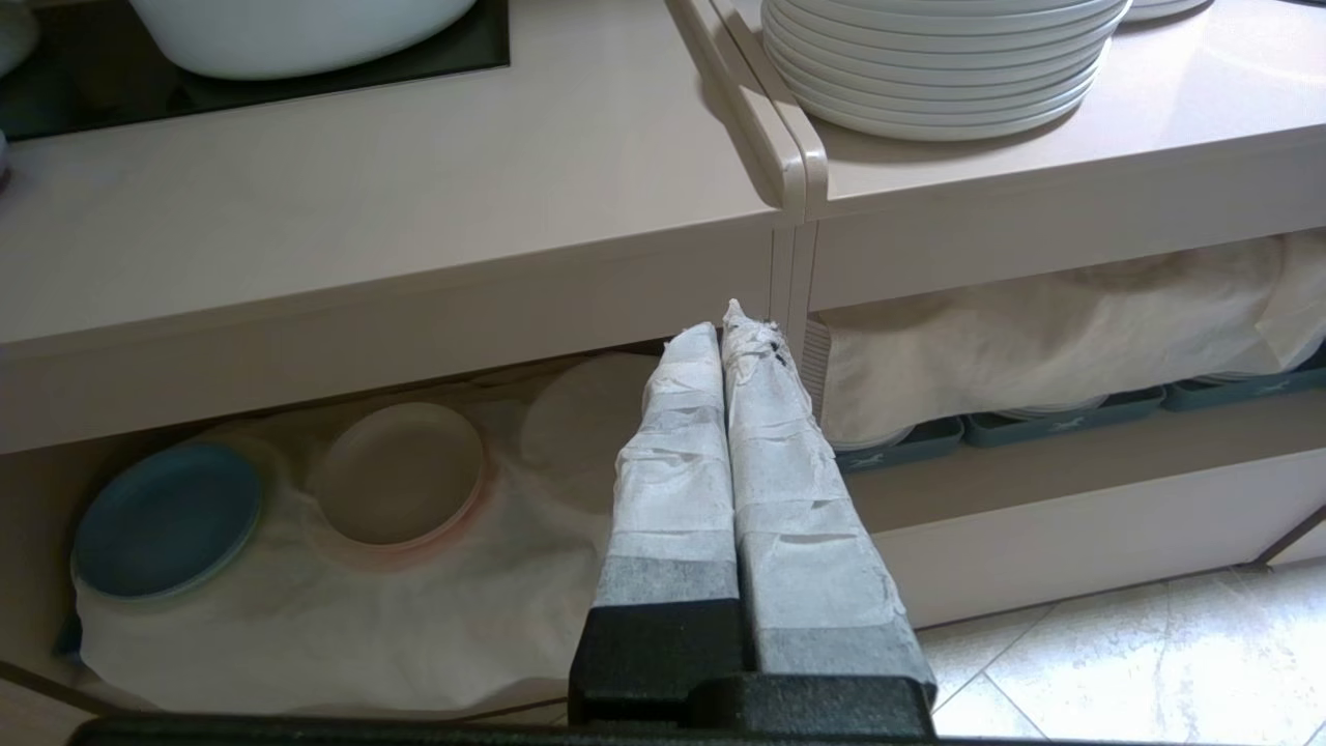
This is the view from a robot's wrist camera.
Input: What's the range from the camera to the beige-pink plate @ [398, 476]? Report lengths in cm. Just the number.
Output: 80.0
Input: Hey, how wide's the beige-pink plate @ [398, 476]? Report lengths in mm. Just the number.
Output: 193
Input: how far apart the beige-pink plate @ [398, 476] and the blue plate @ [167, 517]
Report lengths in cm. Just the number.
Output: 27.4
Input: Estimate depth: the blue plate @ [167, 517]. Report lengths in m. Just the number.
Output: 0.781
